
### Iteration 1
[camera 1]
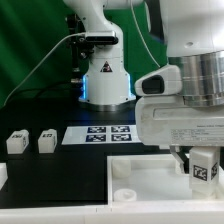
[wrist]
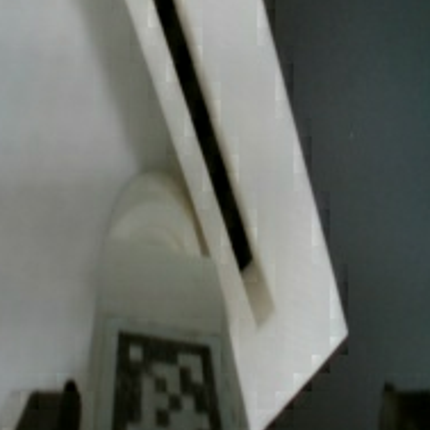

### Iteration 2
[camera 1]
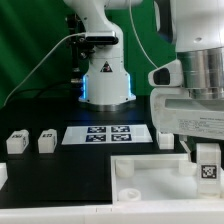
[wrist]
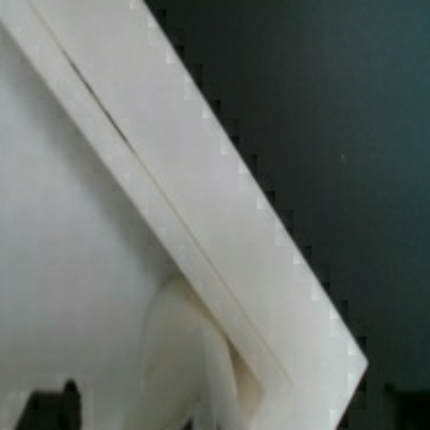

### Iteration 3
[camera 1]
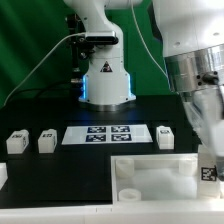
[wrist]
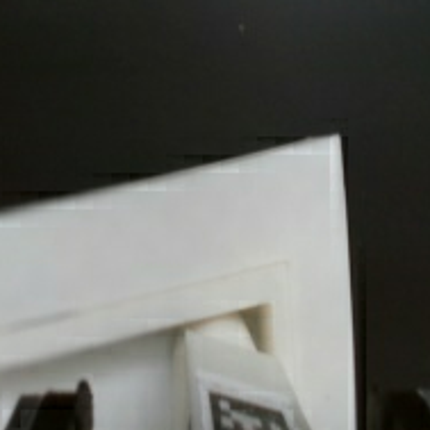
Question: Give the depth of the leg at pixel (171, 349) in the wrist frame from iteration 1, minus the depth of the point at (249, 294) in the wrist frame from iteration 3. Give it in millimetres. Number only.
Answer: -36

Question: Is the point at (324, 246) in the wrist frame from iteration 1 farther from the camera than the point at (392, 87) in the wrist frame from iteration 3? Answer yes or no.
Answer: No.

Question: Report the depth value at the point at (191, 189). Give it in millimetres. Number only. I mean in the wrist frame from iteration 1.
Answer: 108

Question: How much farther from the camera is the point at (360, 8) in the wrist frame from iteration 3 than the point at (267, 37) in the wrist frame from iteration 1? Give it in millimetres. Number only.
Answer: 43

